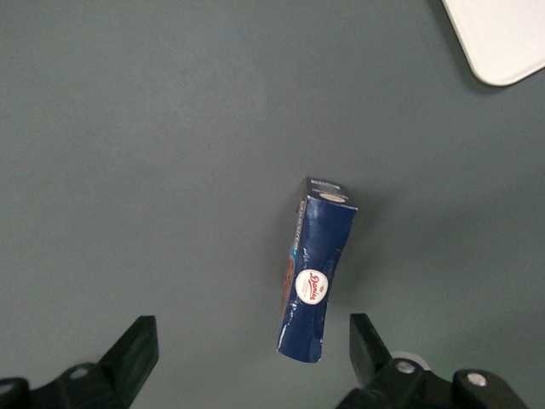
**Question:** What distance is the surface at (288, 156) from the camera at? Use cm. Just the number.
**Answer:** 38.3

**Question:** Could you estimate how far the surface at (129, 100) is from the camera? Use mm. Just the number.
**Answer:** 378

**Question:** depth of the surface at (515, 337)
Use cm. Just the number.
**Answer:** 42.5

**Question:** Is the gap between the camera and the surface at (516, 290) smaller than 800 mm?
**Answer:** yes

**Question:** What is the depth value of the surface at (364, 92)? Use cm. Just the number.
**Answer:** 35.5

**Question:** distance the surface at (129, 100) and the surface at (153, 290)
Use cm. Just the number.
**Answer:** 24.2

